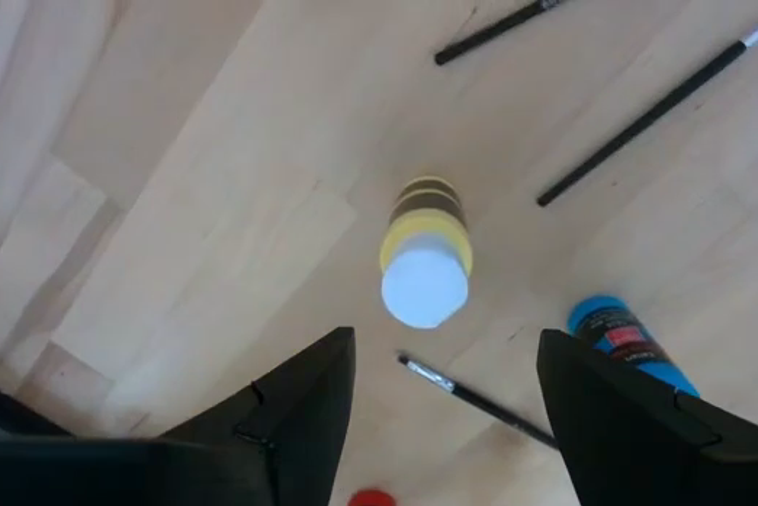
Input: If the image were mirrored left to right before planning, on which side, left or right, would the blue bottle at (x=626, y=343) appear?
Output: Left.
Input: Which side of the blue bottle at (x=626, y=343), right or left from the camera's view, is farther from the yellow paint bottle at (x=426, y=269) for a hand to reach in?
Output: Right.
